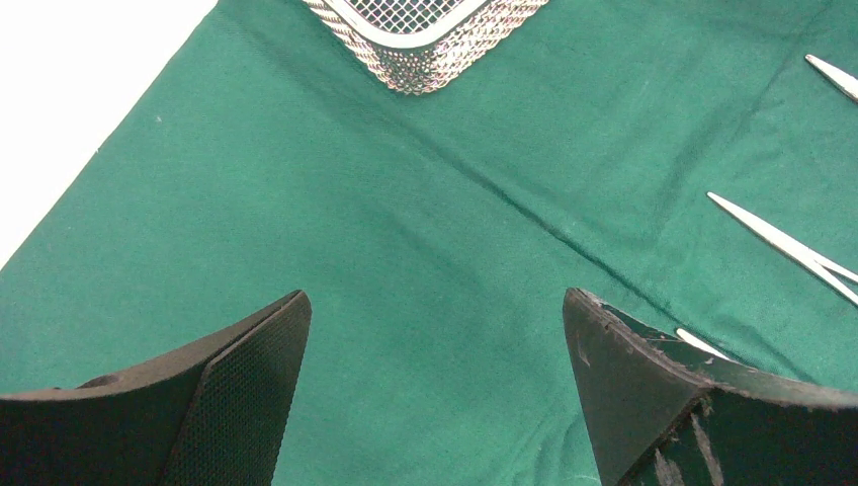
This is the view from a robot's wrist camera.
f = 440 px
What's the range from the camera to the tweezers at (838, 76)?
I'd say 237mm.

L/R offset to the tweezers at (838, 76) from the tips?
About 219mm to the right.

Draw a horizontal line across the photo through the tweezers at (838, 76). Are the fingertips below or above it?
In the photo, the fingertips are below the tweezers at (838, 76).

